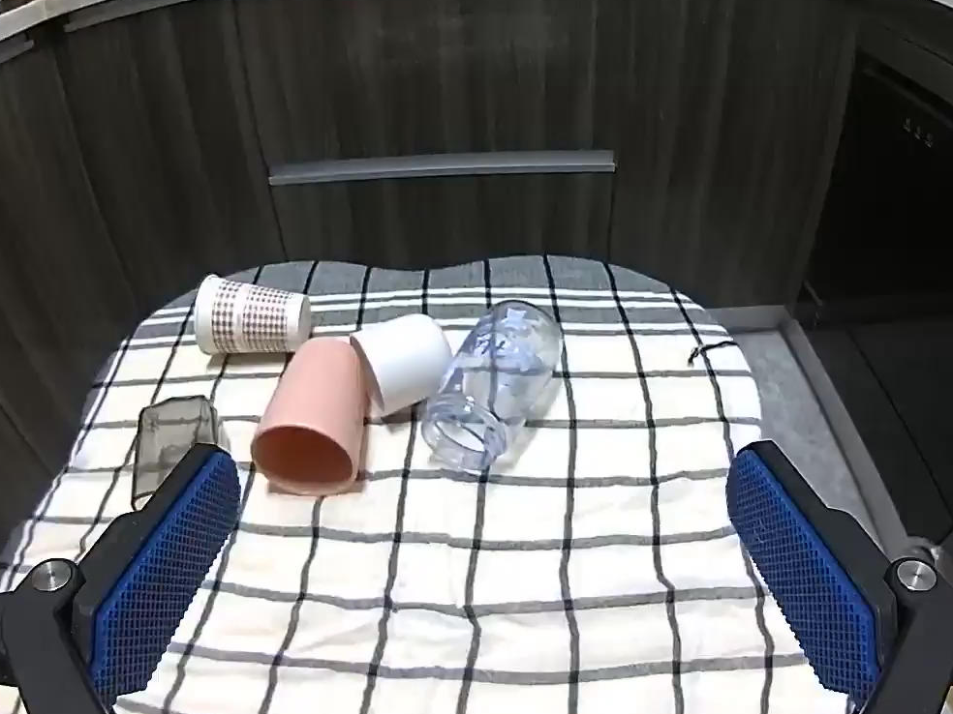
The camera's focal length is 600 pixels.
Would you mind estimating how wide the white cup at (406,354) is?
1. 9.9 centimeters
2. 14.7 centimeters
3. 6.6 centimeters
3

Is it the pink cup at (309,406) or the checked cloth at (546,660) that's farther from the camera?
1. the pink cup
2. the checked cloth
1

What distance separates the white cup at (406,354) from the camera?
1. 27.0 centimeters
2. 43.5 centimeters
2

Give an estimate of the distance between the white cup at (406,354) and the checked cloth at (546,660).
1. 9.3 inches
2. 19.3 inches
1

